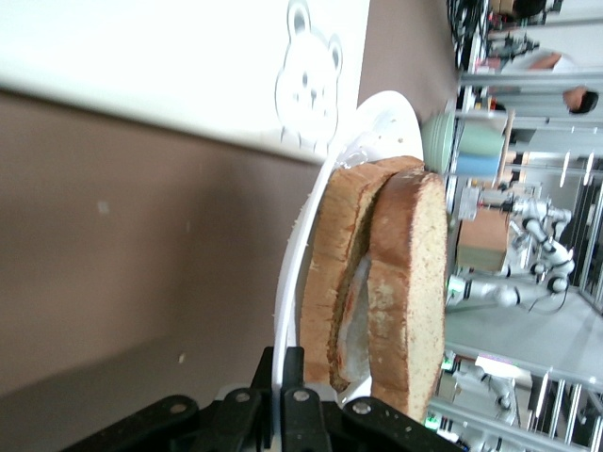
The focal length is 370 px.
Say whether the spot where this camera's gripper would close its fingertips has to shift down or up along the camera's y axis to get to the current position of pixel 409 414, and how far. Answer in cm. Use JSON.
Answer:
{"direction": "down", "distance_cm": 2.2}

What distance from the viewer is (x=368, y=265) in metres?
0.167

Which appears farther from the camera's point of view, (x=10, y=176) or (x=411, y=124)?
(x=411, y=124)

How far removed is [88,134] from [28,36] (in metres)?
0.034

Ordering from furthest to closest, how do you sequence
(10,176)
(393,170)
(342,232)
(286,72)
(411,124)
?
(286,72)
(411,124)
(393,170)
(342,232)
(10,176)

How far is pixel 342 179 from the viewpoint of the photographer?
0.161 metres

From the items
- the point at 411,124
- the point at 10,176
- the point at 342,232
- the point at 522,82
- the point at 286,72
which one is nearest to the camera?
the point at 10,176

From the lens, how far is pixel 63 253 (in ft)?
0.451

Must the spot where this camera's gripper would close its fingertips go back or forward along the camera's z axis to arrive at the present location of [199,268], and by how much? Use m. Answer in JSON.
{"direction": "forward", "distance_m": 0.043}

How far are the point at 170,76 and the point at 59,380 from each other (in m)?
0.138

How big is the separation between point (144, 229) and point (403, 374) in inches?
5.31

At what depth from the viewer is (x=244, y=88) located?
21.6cm

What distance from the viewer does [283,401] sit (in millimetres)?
115

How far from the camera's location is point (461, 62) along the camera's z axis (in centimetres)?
116.9

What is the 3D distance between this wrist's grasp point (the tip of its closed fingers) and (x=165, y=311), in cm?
6.9

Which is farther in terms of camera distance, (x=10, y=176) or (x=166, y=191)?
(x=166, y=191)

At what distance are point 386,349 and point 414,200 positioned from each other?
0.067 m

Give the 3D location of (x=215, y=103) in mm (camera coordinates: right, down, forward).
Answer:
(-48, -69, 196)

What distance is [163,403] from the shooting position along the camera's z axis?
0.111 metres

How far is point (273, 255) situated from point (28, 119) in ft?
0.599

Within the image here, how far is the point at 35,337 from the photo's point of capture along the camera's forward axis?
0.133m

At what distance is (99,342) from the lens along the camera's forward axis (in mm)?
157

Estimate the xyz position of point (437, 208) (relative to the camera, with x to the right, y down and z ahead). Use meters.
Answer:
(0.069, -0.011, 0.188)

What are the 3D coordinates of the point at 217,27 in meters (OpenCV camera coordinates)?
(-0.045, -0.105, 0.189)

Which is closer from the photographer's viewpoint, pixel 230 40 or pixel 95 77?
pixel 95 77

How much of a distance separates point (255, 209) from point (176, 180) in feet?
0.244

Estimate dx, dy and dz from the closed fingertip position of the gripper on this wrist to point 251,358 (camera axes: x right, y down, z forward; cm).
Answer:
(-3.0, 3.4, 10.9)
